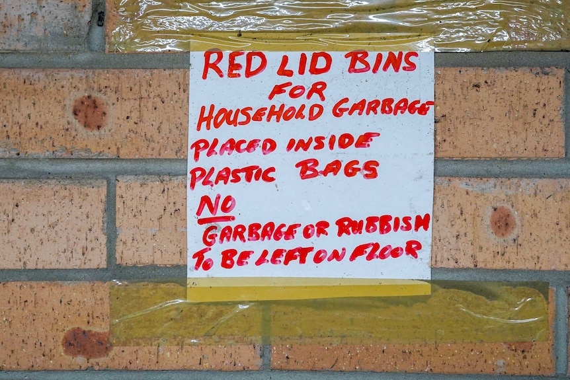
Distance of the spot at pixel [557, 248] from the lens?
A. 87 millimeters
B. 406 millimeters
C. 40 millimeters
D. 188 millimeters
B
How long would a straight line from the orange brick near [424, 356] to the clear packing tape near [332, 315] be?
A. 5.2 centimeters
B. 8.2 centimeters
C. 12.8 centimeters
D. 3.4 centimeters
B
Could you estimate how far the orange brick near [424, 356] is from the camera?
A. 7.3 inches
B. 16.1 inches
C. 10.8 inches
B
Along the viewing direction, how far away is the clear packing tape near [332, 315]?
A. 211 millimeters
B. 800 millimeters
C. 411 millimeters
C
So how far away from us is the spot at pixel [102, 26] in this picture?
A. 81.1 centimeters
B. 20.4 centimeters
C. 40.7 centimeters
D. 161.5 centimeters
C
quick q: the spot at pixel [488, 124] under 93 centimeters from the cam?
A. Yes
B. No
A
